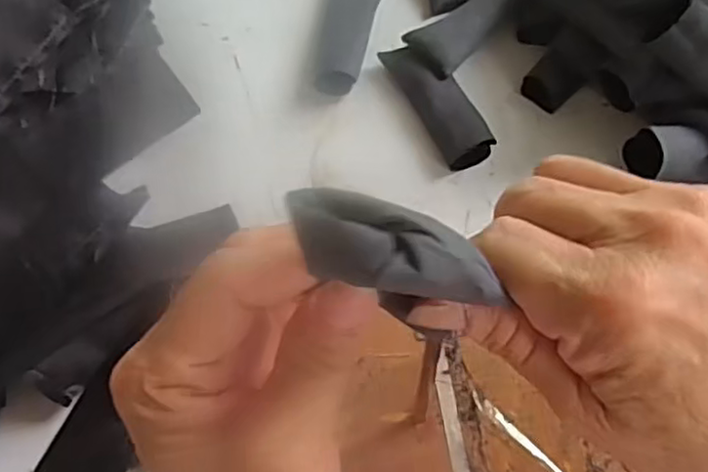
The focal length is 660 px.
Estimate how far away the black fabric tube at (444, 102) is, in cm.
46.2
